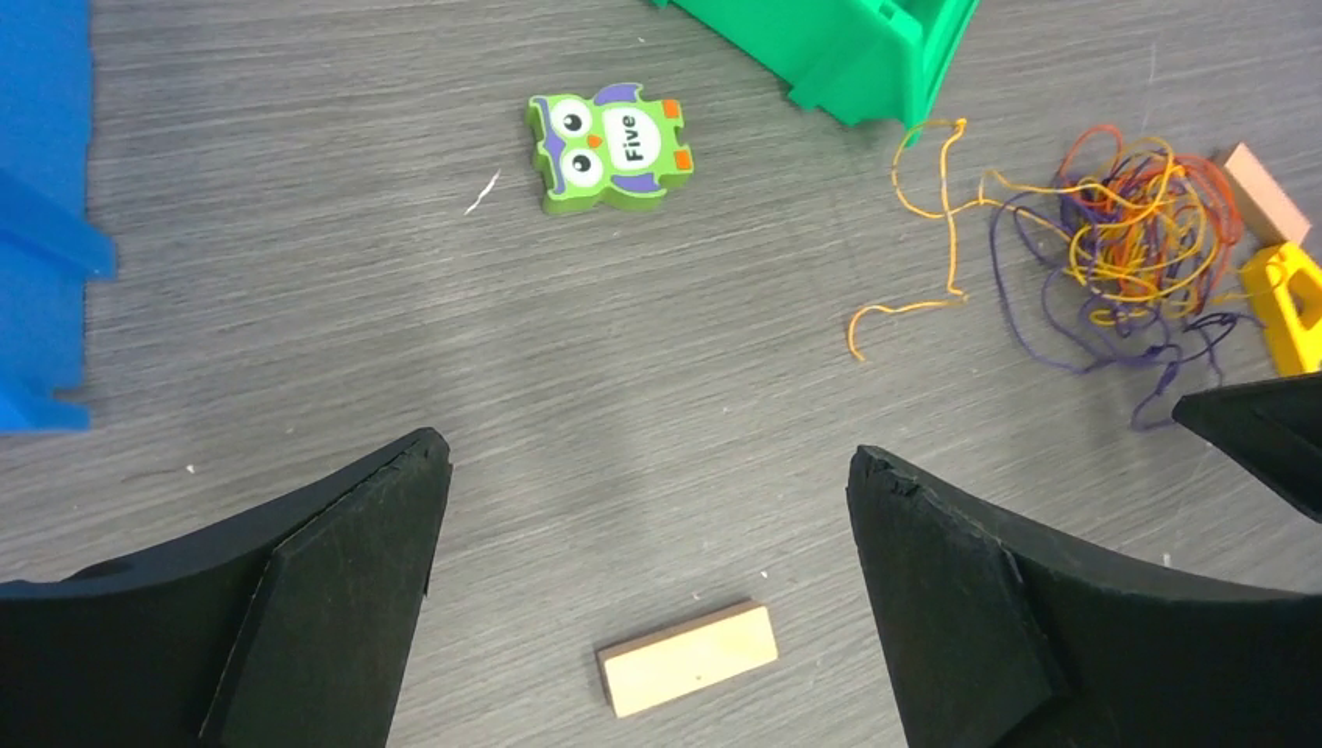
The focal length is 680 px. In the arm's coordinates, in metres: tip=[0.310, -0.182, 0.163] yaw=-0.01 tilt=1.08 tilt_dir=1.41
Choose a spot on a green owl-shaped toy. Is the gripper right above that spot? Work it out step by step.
Green owl-shaped toy: pixel (613, 156)
Where the gripper would land: (557, 478)
Error right in the picture ~ 0.018 m
Error up in the picture ~ 0.140 m
Picture right, in the arm's axes = (cos(yaw), sin(yaw)) = (cos(-0.01), sin(-0.01)) = (1.000, -0.010)
Picture up, in the arm's axes = (-sin(yaw), cos(yaw)) = (0.010, 1.000)
Move = error right * picture right + error up * picture up = 0.018 * (1.000, -0.010) + 0.140 * (0.010, 1.000) = (0.019, 0.140) m
Target = tip + move = (0.310, -0.182) + (0.019, 0.140) = (0.329, -0.042) m
Length of the move = sqrt(0.019**2 + 0.140**2) = 0.141 m
Lined up (within 0.02 m)? 0.141 >= 0.02, so no
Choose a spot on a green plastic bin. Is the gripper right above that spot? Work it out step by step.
Green plastic bin: pixel (861, 53)
Where the gripper would land: (557, 478)
Error right in the picture ~ 0.121 m
Error up in the picture ~ 0.187 m
Picture right, in the arm's axes = (cos(yaw), sin(yaw)) = (cos(-0.01), sin(-0.01)) = (1.000, -0.010)
Picture up, in the arm's axes = (-sin(yaw), cos(yaw)) = (0.010, 1.000)
Move = error right * picture right + error up * picture up = 0.121 * (1.000, -0.010) + 0.187 * (0.010, 1.000) = (0.123, 0.186) m
Target = tip + move = (0.310, -0.182) + (0.123, 0.186) = (0.433, 0.004) m
Length of the move = sqrt(0.123**2 + 0.186**2) = 0.223 m
Lined up (within 0.02 m)? 0.223 >= 0.02, so no
